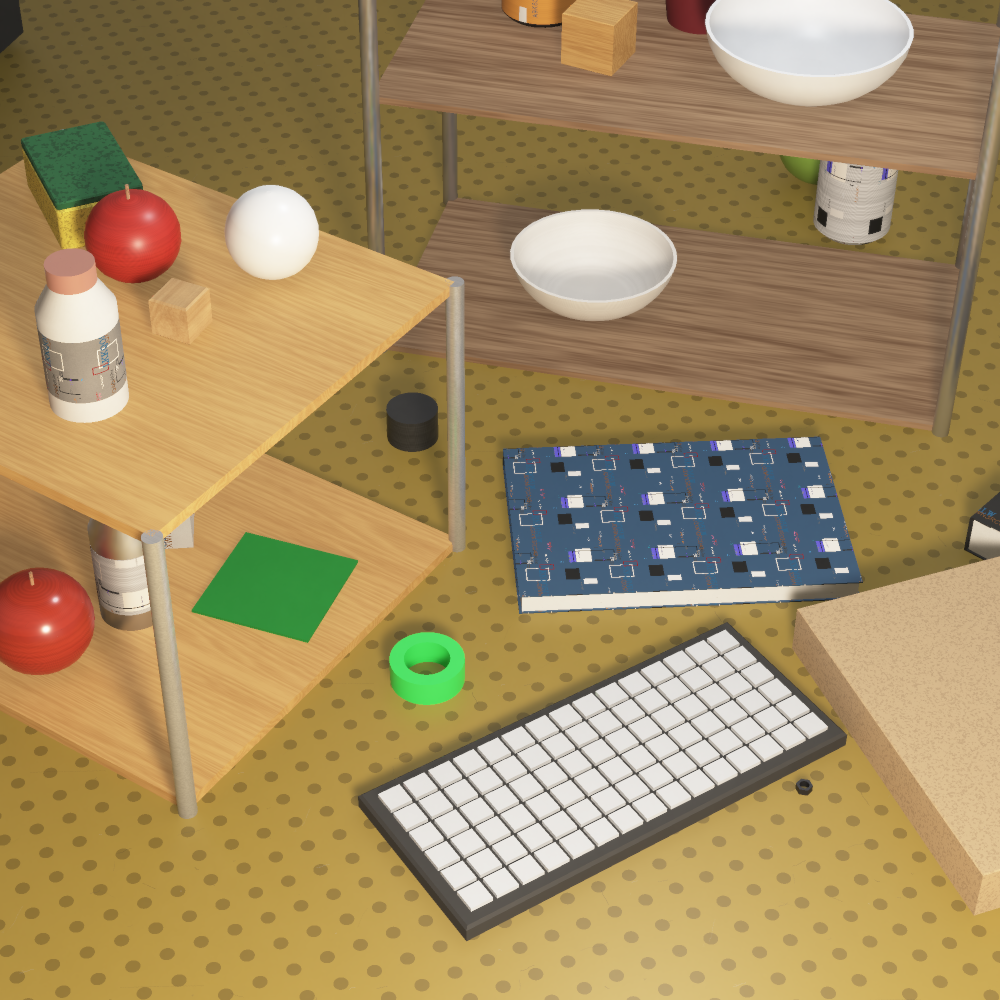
How far back from the lens is the surface at (221, 350)? 1.38 m
What's the range from the camera to the bottle at (80, 340)? 1.28 m
Compute the norm of the vector from the bowl at (593, 263) to the keyboard at (597, 777). 0.60 m
Please report the distance between the lens and the bowl at (593, 263). 1.86 m
The surface at (733, 838) vs the surface at (629, 275), which is nearer the lens? the surface at (733, 838)
What's the distance to the keyboard at (597, 777) from the camera position? 1.40 m
